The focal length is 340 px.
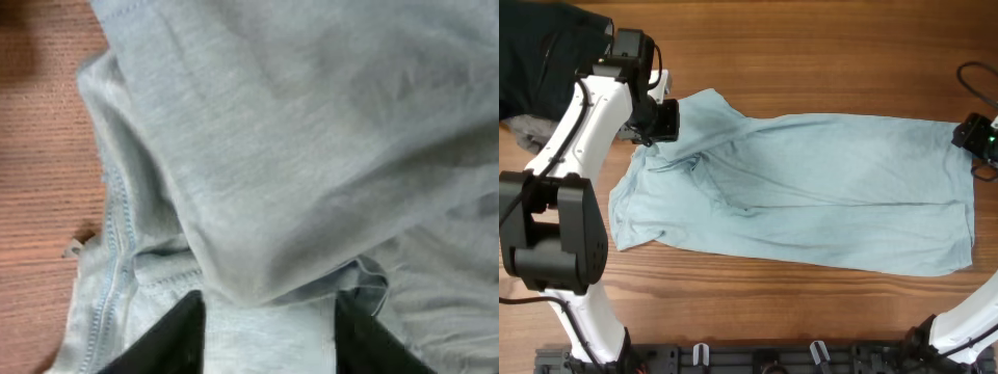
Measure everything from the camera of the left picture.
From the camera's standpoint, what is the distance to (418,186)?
0.511 ft

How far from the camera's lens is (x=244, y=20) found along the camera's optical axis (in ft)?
0.43

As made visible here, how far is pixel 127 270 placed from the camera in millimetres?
156

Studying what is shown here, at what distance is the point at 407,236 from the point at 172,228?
0.12 meters

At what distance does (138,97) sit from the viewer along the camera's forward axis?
13.3 cm

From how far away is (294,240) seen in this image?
0.16 meters

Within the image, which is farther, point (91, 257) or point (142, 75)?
point (91, 257)

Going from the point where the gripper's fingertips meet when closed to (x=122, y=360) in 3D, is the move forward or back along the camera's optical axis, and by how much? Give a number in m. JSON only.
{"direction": "back", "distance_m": 0.034}

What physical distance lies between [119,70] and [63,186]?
59 millimetres

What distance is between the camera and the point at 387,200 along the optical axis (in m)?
0.16

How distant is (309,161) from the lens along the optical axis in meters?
0.15

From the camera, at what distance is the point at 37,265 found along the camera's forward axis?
16.3 centimetres

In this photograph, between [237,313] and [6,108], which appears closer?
[6,108]

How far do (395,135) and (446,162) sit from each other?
0.03m

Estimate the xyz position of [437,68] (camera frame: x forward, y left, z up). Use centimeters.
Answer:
(14.3, -8.3, 5.2)

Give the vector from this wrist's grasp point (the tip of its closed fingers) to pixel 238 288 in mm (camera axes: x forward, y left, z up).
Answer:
(63, 10, -13)

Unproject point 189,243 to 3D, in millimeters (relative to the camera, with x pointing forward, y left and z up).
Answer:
(151, 26, -25)

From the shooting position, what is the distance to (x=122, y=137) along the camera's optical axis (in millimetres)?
137

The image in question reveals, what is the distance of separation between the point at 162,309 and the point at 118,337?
3.1 centimetres

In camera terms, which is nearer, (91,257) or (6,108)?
(6,108)

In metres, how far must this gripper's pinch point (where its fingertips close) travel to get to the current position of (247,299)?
0.07

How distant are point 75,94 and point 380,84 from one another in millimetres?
127

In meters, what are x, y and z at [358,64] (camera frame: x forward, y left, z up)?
(0.139, -0.046, 0.052)

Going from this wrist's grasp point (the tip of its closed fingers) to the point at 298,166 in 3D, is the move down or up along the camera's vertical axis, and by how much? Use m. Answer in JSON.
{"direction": "up", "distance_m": 0.043}

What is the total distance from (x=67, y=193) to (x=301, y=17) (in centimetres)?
12.5
